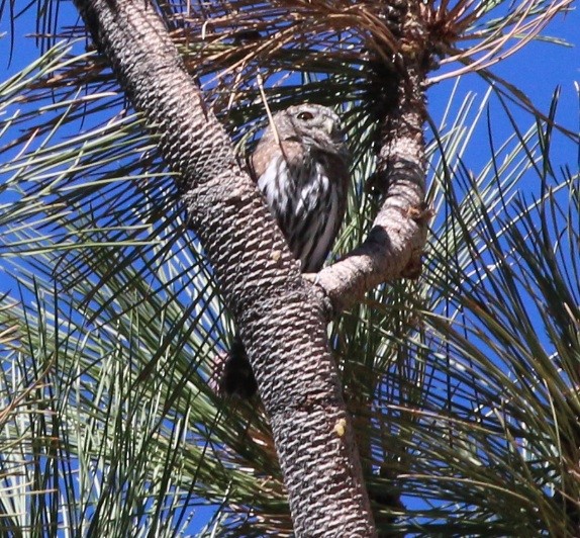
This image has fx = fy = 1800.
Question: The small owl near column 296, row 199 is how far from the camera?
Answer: about 106.4 centimetres

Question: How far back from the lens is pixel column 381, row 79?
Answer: about 92.3 centimetres

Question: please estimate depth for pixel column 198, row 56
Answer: about 88.8 centimetres

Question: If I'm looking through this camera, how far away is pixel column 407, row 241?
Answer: about 84.2 centimetres

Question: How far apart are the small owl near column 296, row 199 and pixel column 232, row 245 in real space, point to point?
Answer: about 29.2 centimetres

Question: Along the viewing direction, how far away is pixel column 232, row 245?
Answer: about 77.4 centimetres

